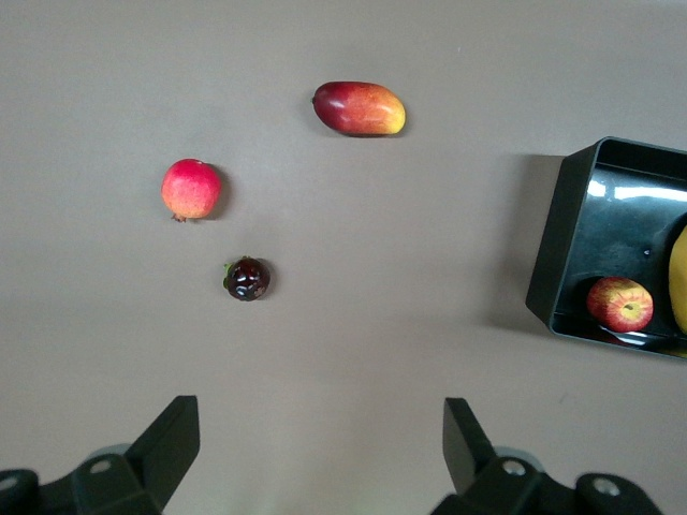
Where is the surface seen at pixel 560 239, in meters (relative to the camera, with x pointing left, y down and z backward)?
(-0.271, -0.028, -0.524)

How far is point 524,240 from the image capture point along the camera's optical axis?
59.1cm

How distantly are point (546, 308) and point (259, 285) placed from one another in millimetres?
375

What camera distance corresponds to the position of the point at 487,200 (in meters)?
0.585

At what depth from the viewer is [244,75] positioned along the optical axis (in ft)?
1.882

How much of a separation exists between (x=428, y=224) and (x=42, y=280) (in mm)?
585

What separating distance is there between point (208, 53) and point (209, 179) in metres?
0.183

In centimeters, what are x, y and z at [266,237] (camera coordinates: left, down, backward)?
(11.6, -3.6, -60.4)

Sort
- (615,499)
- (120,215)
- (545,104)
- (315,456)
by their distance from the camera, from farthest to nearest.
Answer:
1. (315,456)
2. (120,215)
3. (545,104)
4. (615,499)

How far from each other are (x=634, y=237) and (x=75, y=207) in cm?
80.9

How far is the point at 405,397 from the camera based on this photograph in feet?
2.061

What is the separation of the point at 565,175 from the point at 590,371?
11.58 inches

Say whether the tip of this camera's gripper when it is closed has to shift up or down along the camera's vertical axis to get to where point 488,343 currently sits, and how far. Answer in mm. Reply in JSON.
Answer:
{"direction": "down", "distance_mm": 58}

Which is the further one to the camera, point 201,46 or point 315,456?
point 315,456

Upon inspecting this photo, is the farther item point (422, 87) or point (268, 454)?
point (268, 454)

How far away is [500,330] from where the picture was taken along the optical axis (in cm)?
61.0

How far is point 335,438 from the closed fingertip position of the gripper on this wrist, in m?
0.522

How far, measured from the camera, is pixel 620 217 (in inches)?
22.85

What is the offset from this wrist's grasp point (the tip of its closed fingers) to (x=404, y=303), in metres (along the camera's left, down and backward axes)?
(-0.094, -0.002, -0.445)

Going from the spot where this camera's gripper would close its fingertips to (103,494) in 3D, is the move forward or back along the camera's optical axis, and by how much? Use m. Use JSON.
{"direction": "back", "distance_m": 0.072}

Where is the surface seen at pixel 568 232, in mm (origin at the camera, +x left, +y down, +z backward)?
(-271, -37, -506)

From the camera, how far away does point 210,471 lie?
65.9 cm

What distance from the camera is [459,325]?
610 mm

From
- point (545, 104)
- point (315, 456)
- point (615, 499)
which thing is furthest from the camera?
point (315, 456)

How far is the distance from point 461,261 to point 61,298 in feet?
1.974

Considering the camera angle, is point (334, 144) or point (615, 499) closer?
point (615, 499)

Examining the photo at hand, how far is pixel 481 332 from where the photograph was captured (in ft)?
2.004
